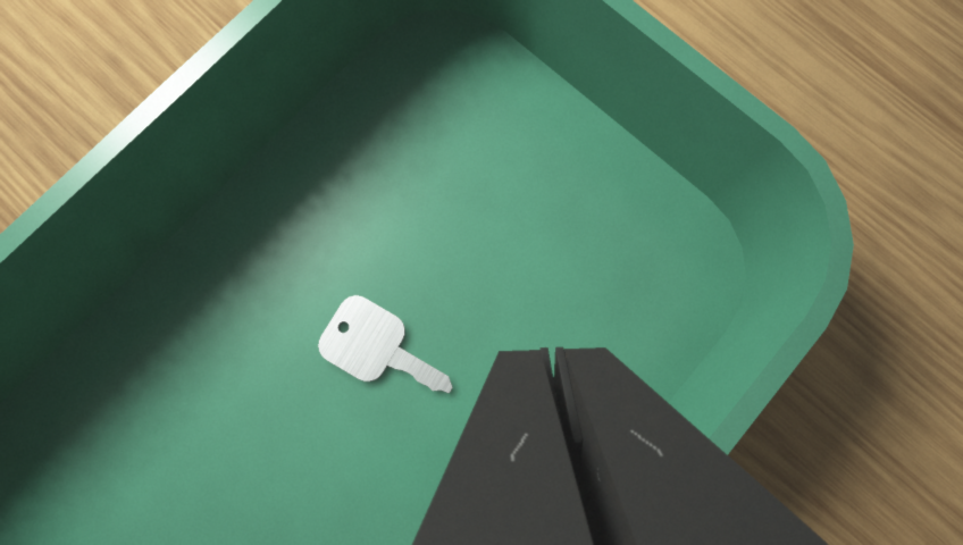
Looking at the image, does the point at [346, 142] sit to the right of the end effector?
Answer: No.
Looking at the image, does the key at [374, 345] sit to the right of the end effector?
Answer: No.
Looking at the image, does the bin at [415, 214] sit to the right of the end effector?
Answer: No.
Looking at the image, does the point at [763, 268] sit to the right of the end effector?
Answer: Yes.
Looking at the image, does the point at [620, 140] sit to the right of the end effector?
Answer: Yes.
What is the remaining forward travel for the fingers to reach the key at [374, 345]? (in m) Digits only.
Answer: 0.092
